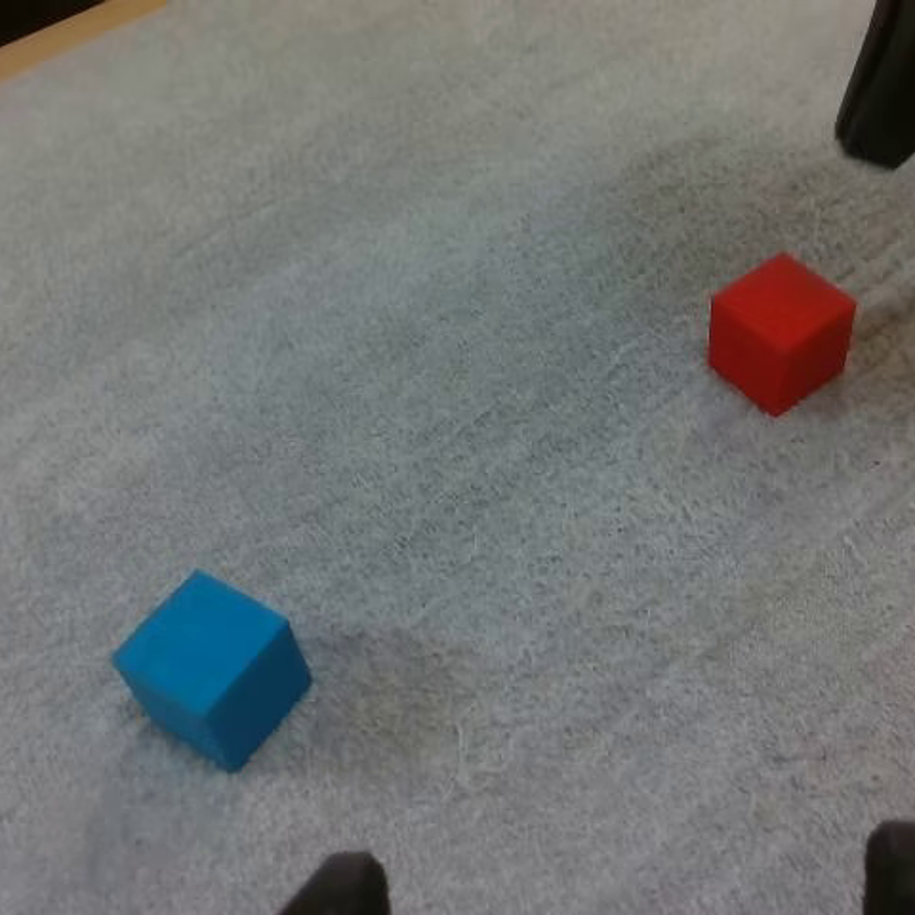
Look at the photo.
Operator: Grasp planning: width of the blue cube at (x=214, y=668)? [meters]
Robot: Roughly 0.035 meters.
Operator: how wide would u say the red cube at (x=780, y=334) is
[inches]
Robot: Roughly 1.5 inches.
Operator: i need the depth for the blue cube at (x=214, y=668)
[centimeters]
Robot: Roughly 23.3 centimeters.
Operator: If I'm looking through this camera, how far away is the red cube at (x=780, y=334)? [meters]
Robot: Roughly 0.283 meters.
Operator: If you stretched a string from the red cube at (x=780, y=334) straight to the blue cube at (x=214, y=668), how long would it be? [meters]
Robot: Roughly 0.151 meters.
